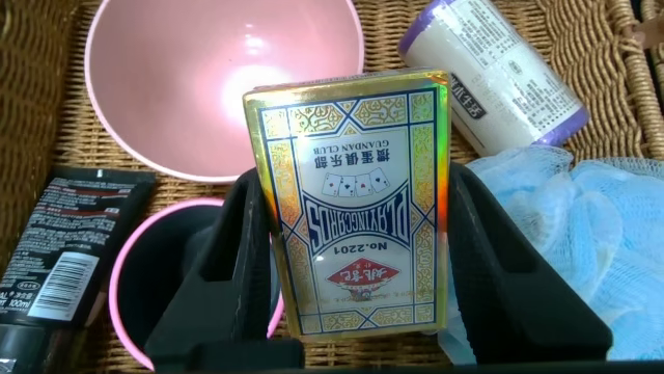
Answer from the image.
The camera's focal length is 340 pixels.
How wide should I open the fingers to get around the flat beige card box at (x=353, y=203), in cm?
Something like 6 centimetres.

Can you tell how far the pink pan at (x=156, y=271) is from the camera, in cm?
20 centimetres.

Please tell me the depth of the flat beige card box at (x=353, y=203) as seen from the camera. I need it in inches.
Estimated at 4 inches.

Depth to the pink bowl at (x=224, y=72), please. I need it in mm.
The depth is 246 millimetres.

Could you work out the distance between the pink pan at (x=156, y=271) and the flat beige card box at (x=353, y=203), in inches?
~6 inches

